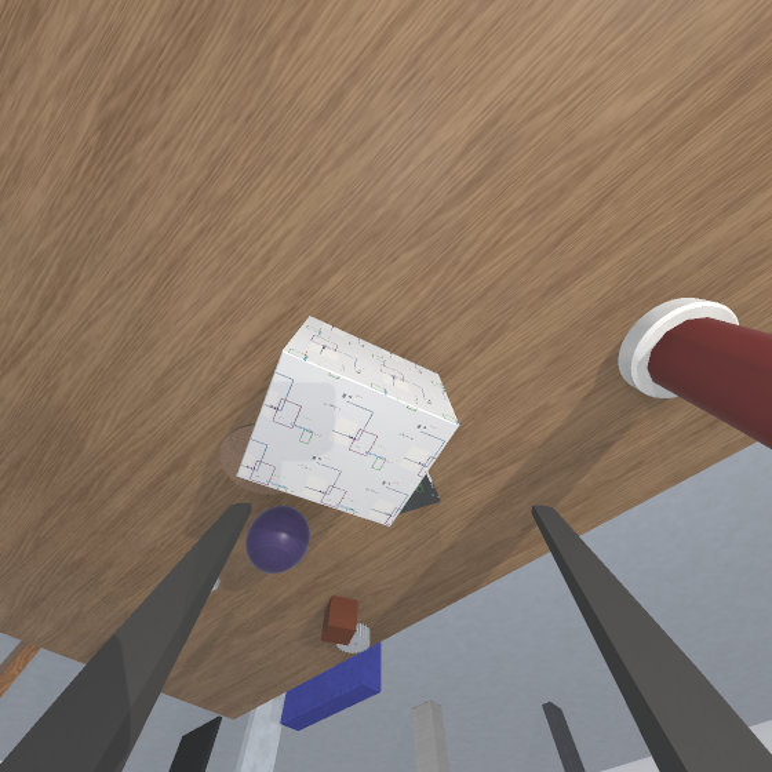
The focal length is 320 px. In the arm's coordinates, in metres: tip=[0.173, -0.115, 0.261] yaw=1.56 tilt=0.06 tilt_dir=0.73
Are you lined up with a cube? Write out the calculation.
Cube: at (339, 621)
Where the gripper would land: (383, 345)
Offset right in the picture: about -0.061 m
Offset up in the picture: about -0.368 m
Picture right, in the arm's axes = (cos(yaw), sin(yaw)) = (cos(1.56), sin(1.56)) = (0.011, 1.000)
Picture up, in the arm's axes = (-sin(yaw), cos(yaw)) = (-1.000, 0.011)
Move = offset right * picture right + offset up * picture up = -0.061 * (0.011, 1.000) + (-0.368) * (-1.000, 0.011) = (0.367, -0.065) m
Goal = tip + move = (0.173, -0.115) + (0.367, -0.065) = (0.540, -0.180) m
Distance to move = sqrt(0.367^2 + (-0.065)^2) = 0.373 m
Lined up (within 0.02 m)? 0.373 >= 0.02, so no
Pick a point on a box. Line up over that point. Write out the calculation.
Box: at (348, 425)
Where the gripper would land: (383, 345)
Offset right in the picture: about -0.026 m
Offset up in the picture: about -0.026 m
Picture right, in the arm's axes = (cos(yaw), sin(yaw)) = (cos(1.56), sin(1.56)) = (0.011, 1.000)
Picture up, in the arm's axes = (-sin(yaw), cos(yaw)) = (-1.000, 0.011)
Move = offset right * picture right + offset up * picture up = -0.026 * (0.011, 1.000) + (-0.026) * (-1.000, 0.011) = (0.026, -0.026) m
Goal = tip + move = (0.173, -0.115) + (0.026, -0.026) = (0.199, -0.141) m
Distance to move = sqrt(0.026^2 + (-0.026)^2) = 0.037 m
Already lined up (within 0.02 m)? 0.037 >= 0.02, so no
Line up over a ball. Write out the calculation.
Ball: at (277, 539)
Where the gripper would land: (383, 345)
Offset right in the picture: about -0.107 m
Offset up in the picture: about -0.181 m
Picture right, in the arm's axes = (cos(yaw), sin(yaw)) = (cos(1.56), sin(1.56)) = (0.011, 1.000)
Picture up, in the arm's axes = (-sin(yaw), cos(yaw)) = (-1.000, 0.011)
Move = offset right * picture right + offset up * picture up = -0.107 * (0.011, 1.000) + (-0.181) * (-1.000, 0.011) = (0.180, -0.109) m
Goal = tip + move = (0.173, -0.115) + (0.180, -0.109) = (0.353, -0.224) m
Distance to move = sqrt(0.180^2 + (-0.109)^2) = 0.210 m
Already lined up (within 0.02 m)? 0.210 >= 0.02, so no
